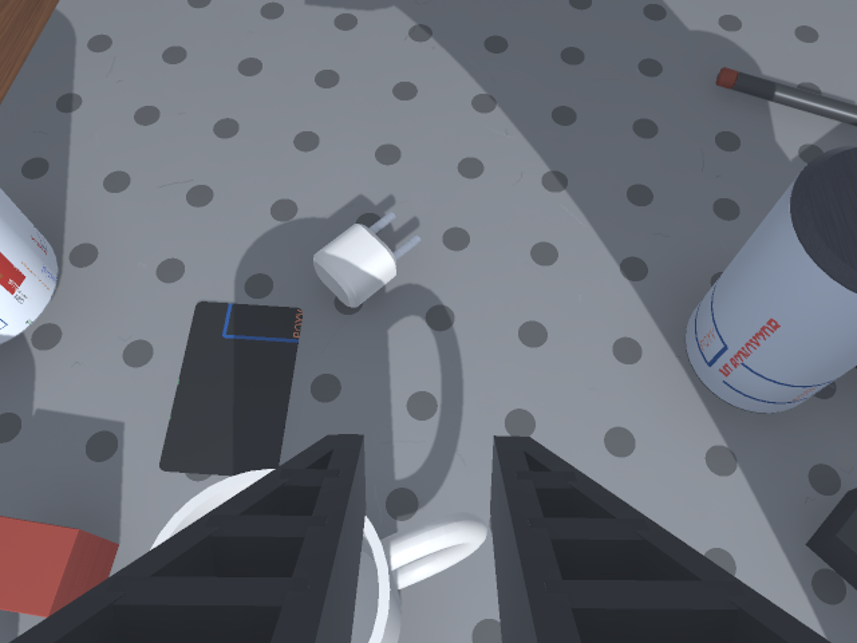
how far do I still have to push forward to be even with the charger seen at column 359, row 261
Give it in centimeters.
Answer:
24.9 cm from the fingertips.
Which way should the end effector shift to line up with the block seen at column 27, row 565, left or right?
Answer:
Left!
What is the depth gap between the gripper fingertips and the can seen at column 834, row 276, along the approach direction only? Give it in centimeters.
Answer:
The can seen at column 834, row 276: 14.5 cm.
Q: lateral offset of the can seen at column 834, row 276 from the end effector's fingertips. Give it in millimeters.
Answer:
134 mm to the right to line up with the can seen at column 834, row 276.
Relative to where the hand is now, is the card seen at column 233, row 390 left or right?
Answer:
The card seen at column 233, row 390? left.
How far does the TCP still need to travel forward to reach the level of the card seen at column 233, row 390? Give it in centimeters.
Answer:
Still 22.4 cm.
